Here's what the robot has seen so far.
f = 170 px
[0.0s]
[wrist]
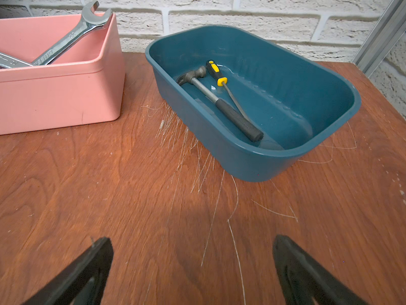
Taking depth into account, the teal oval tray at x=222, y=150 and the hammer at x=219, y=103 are 3.9 inches apart.
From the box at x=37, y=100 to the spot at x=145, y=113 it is 4.9 inches.
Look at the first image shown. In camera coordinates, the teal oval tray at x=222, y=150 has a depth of 6.8 inches.
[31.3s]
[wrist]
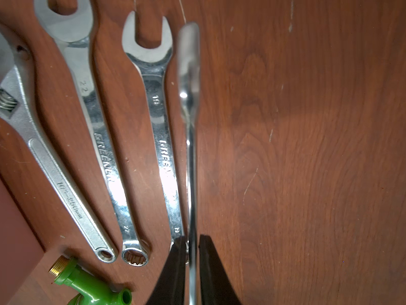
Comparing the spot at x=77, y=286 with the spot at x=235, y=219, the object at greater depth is the spot at x=77, y=286.
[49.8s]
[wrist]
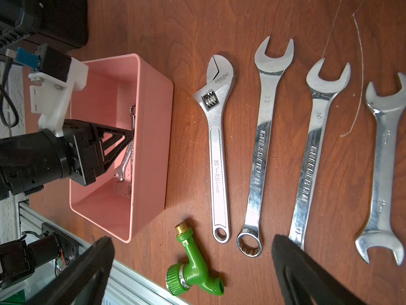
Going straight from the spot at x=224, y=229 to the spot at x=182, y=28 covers 11.3 inches.
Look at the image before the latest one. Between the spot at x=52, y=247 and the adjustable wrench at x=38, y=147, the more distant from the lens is the spot at x=52, y=247.
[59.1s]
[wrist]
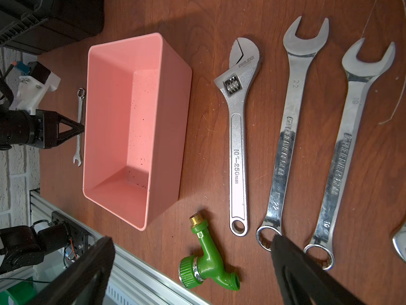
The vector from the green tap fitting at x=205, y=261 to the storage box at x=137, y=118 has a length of 10.1 inches.
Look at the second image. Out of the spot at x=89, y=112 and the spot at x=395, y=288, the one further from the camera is the spot at x=395, y=288.
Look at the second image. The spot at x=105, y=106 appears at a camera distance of 5.5 inches.
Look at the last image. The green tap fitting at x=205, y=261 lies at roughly 9.8 inches from the camera.
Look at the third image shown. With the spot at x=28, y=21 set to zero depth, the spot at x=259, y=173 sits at -2.2 inches.
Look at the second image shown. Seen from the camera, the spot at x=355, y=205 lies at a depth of 6.5 inches.
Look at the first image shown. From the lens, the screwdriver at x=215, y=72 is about 11.6 inches away.
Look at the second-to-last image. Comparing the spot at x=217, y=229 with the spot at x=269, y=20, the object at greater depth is the spot at x=217, y=229.
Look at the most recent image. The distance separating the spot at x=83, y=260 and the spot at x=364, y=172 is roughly 9.4 inches.
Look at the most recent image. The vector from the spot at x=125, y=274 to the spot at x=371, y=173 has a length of 17.8 inches.
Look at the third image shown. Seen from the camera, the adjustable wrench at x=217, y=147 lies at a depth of 9.4 inches.
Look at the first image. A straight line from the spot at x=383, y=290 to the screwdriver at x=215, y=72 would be 11.8 inches long.
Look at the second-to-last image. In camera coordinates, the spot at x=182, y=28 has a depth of 10.2 inches.
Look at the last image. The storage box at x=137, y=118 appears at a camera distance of 12.7 inches.
